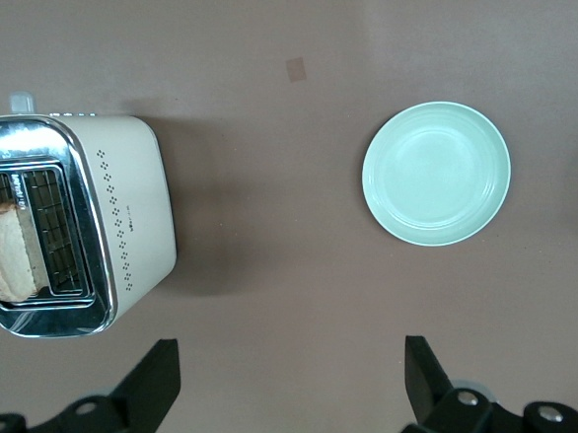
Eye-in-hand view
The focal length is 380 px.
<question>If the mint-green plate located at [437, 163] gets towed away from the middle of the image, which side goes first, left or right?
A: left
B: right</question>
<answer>B: right</answer>
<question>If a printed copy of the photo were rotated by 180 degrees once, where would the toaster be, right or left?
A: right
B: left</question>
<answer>A: right</answer>
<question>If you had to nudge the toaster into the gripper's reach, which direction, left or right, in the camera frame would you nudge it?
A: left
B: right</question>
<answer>B: right</answer>
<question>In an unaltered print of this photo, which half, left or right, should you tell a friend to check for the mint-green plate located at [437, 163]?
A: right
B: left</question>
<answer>A: right</answer>
